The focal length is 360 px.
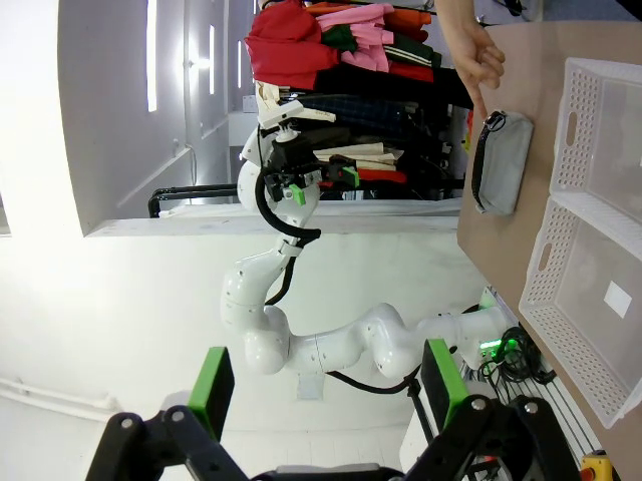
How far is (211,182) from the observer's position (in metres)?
4.794

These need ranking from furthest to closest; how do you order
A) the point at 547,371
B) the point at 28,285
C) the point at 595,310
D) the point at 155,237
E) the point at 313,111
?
the point at 28,285 → the point at 155,237 → the point at 313,111 → the point at 547,371 → the point at 595,310

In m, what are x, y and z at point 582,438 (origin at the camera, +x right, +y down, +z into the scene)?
(0.555, 0.411, 0.559)

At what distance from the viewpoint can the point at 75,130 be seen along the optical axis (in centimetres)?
167.1

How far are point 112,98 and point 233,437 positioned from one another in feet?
8.756

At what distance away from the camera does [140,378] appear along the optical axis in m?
2.378

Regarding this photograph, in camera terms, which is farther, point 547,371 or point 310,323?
point 310,323

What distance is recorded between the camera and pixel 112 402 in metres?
2.581

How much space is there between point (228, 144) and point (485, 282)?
4.857m

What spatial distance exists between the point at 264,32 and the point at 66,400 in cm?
349.0

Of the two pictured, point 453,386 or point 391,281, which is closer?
point 453,386

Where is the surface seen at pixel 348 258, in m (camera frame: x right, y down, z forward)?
(0.135, 0.060, 1.924)

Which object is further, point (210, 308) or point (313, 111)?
point (210, 308)

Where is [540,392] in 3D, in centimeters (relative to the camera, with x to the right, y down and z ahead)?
(54.0, 36.3, 74.4)

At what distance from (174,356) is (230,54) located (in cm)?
499.7

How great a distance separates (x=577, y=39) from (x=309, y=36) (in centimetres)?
131.7

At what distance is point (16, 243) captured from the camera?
182.3 centimetres

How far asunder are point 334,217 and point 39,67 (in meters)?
1.871

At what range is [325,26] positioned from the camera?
1471 mm

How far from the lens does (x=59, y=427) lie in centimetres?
259.6

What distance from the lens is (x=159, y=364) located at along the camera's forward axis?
7.506 ft

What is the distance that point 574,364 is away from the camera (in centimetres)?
43.0

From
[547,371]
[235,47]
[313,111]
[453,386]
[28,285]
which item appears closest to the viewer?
[453,386]
